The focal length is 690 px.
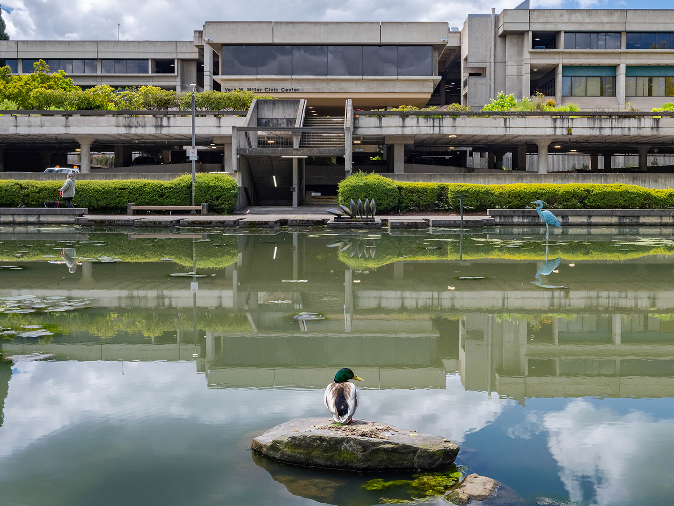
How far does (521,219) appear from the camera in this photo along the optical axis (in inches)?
941

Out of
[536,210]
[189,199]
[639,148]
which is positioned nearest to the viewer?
[536,210]

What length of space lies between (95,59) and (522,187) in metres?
49.5

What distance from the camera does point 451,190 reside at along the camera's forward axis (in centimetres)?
2717

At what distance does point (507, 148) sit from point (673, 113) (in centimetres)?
1152

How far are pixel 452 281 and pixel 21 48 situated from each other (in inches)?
2499

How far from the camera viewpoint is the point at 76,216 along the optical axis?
25793 millimetres

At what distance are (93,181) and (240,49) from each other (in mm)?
21379

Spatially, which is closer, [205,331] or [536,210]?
[205,331]

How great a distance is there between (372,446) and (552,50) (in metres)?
49.8

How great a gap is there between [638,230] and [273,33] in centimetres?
3061

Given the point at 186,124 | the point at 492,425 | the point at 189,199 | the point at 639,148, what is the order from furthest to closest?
the point at 639,148
the point at 186,124
the point at 189,199
the point at 492,425

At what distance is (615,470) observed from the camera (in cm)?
424

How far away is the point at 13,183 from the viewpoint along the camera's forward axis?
28.2 meters

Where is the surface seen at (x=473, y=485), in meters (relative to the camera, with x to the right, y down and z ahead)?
(0.79, 1.33, 3.92)

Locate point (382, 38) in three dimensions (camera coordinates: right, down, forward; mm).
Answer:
(3058, -14330, 45813)

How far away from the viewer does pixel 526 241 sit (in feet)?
61.7

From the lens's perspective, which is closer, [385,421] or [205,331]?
[385,421]

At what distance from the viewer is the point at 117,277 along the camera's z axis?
12115mm

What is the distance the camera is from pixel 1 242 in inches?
734

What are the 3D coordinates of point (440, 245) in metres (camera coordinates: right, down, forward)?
(2.64, -0.19, 17.44)

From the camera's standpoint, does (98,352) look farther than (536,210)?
No

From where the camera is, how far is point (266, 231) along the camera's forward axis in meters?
22.4
